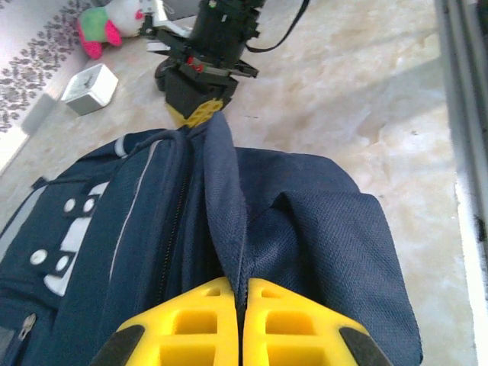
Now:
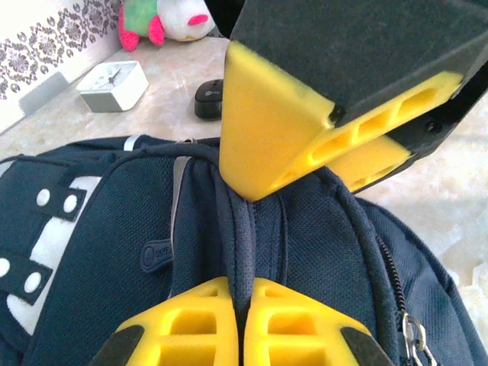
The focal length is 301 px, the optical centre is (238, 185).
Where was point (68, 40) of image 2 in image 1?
[43, 64]
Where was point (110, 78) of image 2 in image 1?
[85, 84]
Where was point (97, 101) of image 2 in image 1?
[80, 105]
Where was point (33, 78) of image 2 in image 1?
[27, 104]
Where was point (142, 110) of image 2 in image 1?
[118, 101]
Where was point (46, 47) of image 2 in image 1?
[28, 76]
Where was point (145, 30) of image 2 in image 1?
[103, 37]
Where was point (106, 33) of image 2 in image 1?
[73, 50]
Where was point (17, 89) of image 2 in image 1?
[16, 116]
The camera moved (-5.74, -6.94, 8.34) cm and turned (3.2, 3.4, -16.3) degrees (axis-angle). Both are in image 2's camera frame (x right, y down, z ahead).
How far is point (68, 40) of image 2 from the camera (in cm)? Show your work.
Same point in image 1: (43, 64)
Lens distortion: small
With the camera's turn undone = (43, 64) rotated by (-3.2, -3.4, 16.3) degrees = (63, 26)
Parallax in y = 26 - 40 = -14 px
Pixels from centre = 26 - 185 = -159 px
Depth = (focal length * move down - pixels from centre * move ahead) / parallax = (301 * (-6.94) - (-159) * 8.34) / (-14) = (-2088.94 - (-1326.06)) / (-14) = -762.88 / (-14) = 54.5 cm
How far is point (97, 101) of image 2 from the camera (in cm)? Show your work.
Same point in image 1: (80, 105)
Lens distortion: small
With the camera's turn undone = (80, 105) rotated by (-3.2, -3.4, 16.3) degrees = (87, 76)
Parallax in y = 76 - 101 = -25 px
Pixels from centre = 76 - 185 = -109 px
Depth = (focal length * move down - pixels from centre * move ahead) / parallax = (301 * (-6.94) - (-109) * 8.34) / (-25) = (-2088.94 - (-909.06)) / (-25) = -1179.88 / (-25) = 47.2 cm
